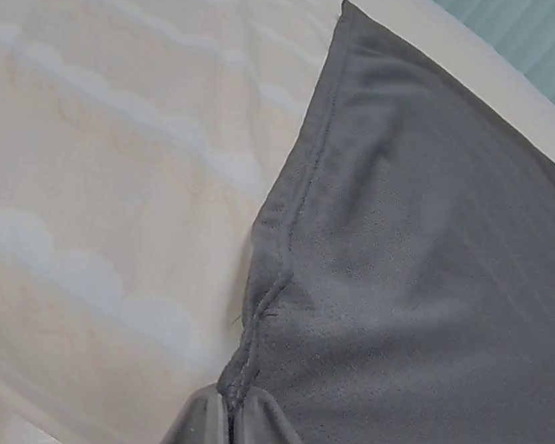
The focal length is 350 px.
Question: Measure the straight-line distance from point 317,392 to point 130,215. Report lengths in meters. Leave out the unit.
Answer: 0.093

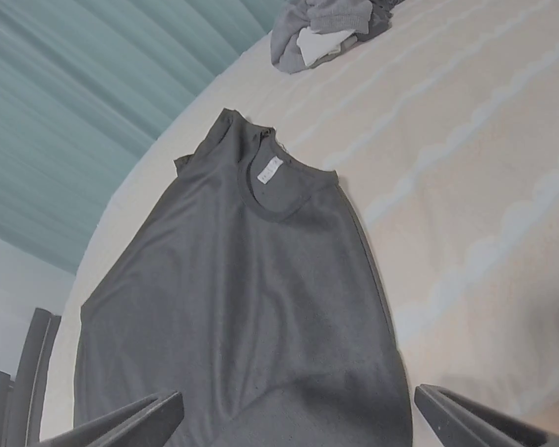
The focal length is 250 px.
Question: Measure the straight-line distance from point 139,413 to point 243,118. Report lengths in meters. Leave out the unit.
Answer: 0.433

